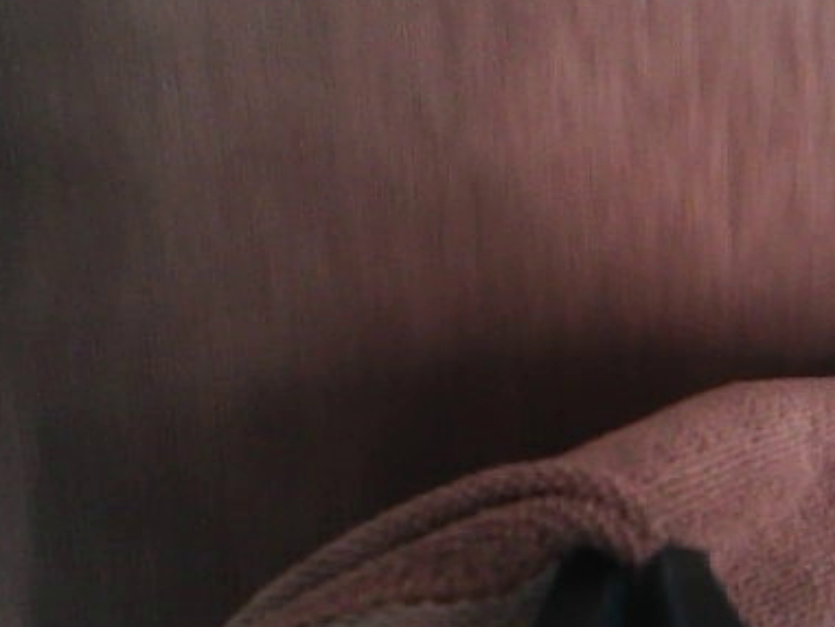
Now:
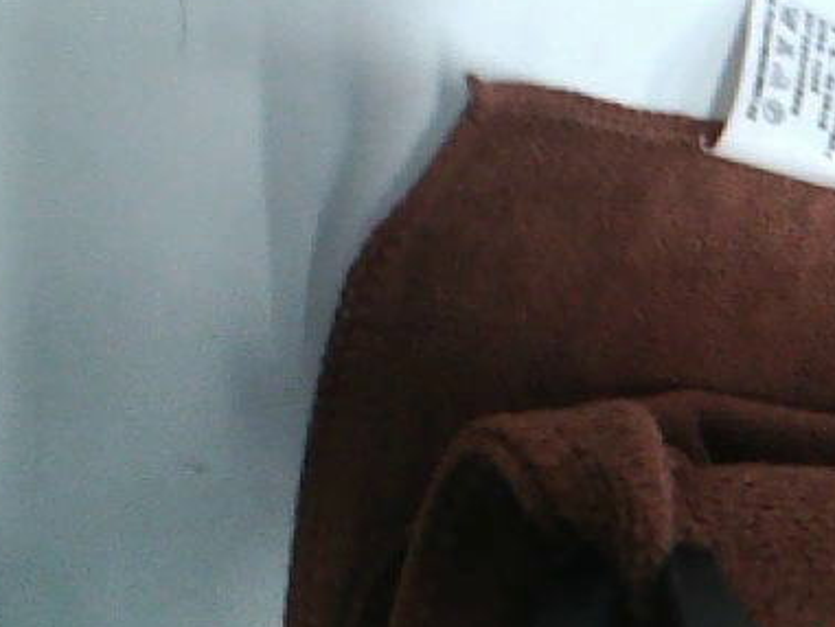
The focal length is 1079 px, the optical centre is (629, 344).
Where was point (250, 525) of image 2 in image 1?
out of view
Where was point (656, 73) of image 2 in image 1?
out of view
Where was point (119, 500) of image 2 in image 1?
out of view
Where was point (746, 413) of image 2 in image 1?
out of view
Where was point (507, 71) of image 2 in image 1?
out of view
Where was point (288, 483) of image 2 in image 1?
out of view
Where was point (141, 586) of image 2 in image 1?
out of view
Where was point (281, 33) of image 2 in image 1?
out of view
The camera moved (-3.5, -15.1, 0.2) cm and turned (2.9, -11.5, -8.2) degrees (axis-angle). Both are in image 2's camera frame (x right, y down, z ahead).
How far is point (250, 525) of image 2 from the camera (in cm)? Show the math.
In image 1: out of view, so can't triangulate
Estimated depth ≈ 14.3 cm
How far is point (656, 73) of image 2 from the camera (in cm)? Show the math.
In image 1: out of view, so can't triangulate
Estimated depth ≈ 16.9 cm
